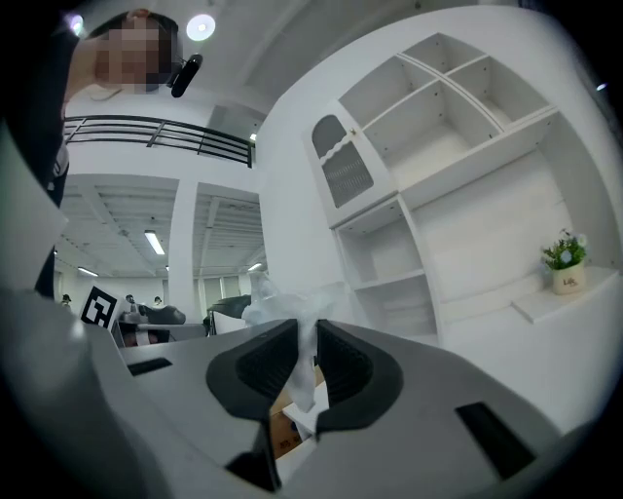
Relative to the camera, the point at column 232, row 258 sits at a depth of 4.837 meters.
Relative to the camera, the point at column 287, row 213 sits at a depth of 1.334 meters.
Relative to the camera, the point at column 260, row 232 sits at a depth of 3.573 meters.
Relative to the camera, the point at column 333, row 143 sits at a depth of 0.599 meters.
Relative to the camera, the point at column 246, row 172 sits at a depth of 1.911 meters.
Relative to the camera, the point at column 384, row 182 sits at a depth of 0.439 meters.
